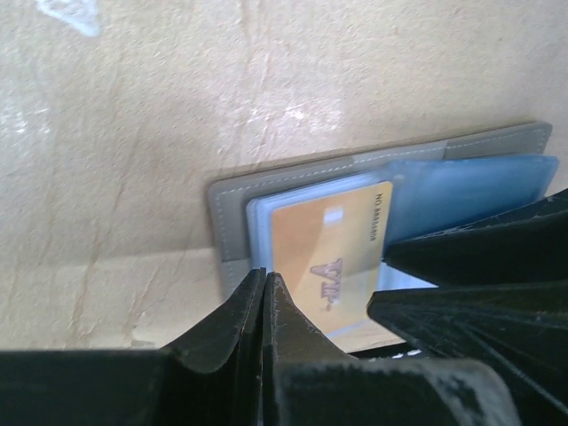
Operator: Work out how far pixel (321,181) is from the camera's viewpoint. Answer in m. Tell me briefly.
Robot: Seen from the camera, pixel (321,181) lies at a depth of 0.157 m.
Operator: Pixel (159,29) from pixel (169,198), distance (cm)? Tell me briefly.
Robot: The segment joining pixel (159,29) and pixel (169,198) has a length of 5.7 cm.
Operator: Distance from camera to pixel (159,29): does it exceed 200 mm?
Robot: No.
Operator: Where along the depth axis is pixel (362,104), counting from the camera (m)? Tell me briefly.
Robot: The depth of pixel (362,104) is 0.144 m.
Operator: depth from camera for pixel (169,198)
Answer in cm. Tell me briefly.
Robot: The distance between the lens and pixel (169,198) is 14.1 cm.
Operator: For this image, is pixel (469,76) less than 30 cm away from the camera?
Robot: Yes.
